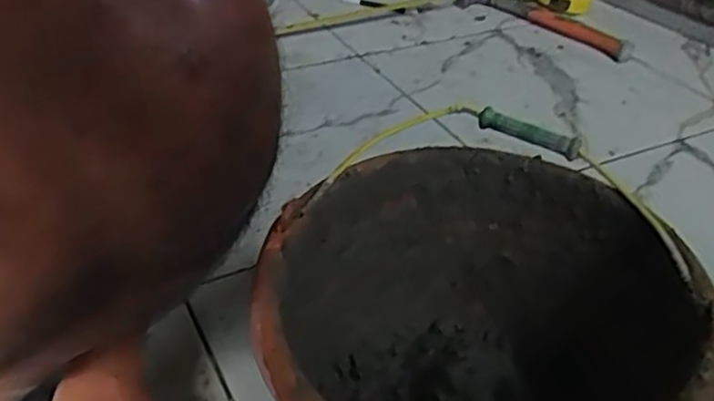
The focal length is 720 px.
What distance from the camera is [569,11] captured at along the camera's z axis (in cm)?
134.7

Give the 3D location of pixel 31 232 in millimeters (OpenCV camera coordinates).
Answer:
(-107, 11, 238)

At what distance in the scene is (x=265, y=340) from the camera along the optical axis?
385mm

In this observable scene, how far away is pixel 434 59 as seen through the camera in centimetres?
116.8

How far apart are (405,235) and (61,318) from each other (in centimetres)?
31.5

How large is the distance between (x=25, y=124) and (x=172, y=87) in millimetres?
45

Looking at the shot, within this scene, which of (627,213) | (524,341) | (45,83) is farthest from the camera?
(524,341)

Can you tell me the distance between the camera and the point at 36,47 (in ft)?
0.674

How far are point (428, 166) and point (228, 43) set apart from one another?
32.5 centimetres

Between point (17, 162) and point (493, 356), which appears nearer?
point (17, 162)

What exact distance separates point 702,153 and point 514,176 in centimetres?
51.9

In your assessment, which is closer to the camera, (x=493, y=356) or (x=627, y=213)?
(x=627, y=213)

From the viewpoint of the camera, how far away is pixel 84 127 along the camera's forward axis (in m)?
0.214

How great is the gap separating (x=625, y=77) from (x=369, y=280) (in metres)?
0.781

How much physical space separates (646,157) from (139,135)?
82.3cm

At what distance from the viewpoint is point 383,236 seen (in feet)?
1.815

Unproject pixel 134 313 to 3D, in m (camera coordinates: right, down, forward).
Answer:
(-0.094, 0.048, 0.306)

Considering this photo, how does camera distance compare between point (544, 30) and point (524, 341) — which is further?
point (544, 30)

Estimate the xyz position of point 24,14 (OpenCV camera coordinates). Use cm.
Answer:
(-9.4, -5.2, 20.4)

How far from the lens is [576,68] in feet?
3.795

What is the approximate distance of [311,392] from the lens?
13.96 inches

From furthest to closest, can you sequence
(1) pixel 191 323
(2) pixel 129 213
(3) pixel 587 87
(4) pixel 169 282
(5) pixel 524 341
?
(3) pixel 587 87 → (1) pixel 191 323 → (5) pixel 524 341 → (4) pixel 169 282 → (2) pixel 129 213

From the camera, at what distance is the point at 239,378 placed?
1.976 ft
